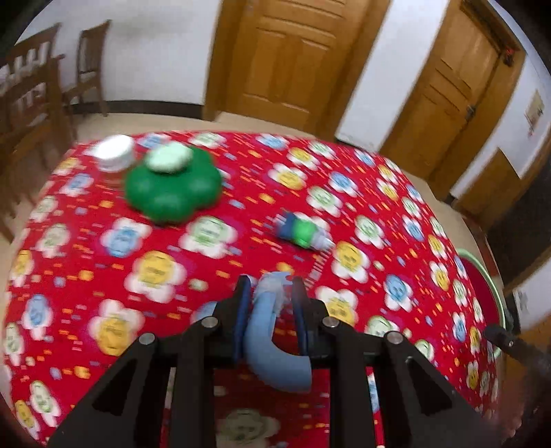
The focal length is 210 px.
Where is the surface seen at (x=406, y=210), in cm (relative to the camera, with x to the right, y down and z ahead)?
(19.1, -2.5, 25.9)

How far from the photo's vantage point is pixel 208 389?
0.047m

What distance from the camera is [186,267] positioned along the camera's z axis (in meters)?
0.143

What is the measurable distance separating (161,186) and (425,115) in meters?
1.992

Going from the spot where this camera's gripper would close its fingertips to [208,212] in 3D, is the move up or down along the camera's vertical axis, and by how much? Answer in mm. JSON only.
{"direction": "up", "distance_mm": 48}

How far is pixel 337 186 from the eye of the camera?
0.244 metres

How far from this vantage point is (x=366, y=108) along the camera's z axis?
1.170m

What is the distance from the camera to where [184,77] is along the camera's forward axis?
1110 mm

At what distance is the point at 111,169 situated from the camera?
149mm

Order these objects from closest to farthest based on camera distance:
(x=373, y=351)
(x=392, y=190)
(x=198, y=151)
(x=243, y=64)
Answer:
(x=373, y=351) < (x=198, y=151) < (x=392, y=190) < (x=243, y=64)

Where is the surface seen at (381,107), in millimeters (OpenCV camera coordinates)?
(735, -820, 1138)

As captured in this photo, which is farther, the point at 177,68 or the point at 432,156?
the point at 432,156

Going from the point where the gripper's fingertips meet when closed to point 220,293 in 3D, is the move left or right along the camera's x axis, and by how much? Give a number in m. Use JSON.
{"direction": "left", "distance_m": 0.036}

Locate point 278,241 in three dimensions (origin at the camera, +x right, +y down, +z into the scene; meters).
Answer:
(0.004, 0.011, 0.174)

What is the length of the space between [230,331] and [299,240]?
107mm

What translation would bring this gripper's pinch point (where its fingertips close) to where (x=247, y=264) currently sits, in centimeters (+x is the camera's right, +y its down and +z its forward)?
(-1.9, -0.8, 2.6)

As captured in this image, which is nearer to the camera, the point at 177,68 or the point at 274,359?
the point at 274,359

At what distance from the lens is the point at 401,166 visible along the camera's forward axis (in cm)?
170.3

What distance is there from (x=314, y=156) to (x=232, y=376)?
0.864 ft

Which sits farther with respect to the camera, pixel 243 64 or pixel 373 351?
pixel 243 64

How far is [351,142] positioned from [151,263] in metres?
1.576

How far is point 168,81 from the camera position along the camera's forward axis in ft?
3.693

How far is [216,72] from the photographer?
1.114m

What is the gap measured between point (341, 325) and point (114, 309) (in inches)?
5.50

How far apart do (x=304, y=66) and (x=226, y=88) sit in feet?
2.002

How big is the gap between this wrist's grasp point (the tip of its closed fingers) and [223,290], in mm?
36

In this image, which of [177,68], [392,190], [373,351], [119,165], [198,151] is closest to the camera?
[373,351]
